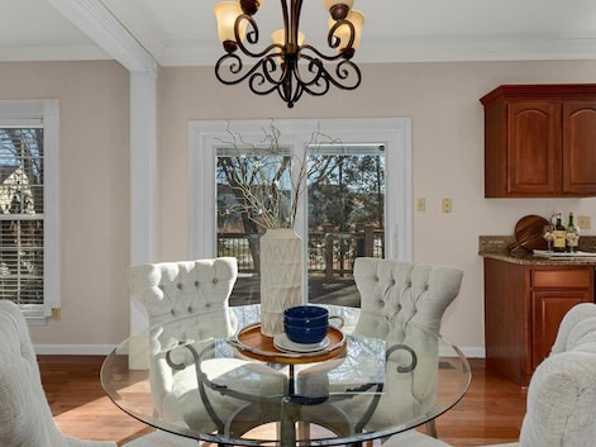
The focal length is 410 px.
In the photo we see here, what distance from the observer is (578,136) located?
3066mm

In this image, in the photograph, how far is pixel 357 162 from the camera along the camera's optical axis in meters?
3.49

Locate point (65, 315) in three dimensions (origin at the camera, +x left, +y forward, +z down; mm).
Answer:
(1984, 3521, 785)

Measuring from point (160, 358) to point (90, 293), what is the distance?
2.33m

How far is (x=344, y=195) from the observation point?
3.51 m

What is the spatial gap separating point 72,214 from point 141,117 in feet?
3.44

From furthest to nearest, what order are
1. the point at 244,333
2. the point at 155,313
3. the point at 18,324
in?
the point at 155,313 → the point at 244,333 → the point at 18,324

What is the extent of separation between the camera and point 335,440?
986 millimetres

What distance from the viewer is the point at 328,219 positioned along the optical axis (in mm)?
3519

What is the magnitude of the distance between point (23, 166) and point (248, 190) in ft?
9.81

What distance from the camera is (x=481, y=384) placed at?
293 cm

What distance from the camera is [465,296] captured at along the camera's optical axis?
3.44 m

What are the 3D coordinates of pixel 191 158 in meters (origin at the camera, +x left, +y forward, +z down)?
(0.90, 3.48, -0.55)

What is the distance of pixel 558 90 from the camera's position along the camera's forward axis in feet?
9.94

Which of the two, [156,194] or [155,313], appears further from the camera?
[156,194]

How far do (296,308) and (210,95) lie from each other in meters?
2.52

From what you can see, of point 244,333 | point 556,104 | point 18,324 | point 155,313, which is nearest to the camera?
point 18,324

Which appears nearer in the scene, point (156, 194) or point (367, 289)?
point (367, 289)

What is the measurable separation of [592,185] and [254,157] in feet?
8.34

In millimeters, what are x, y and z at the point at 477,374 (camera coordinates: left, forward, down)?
(-1338, 3127, 1122)

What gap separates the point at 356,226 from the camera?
3.52 meters

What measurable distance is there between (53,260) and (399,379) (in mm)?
3218
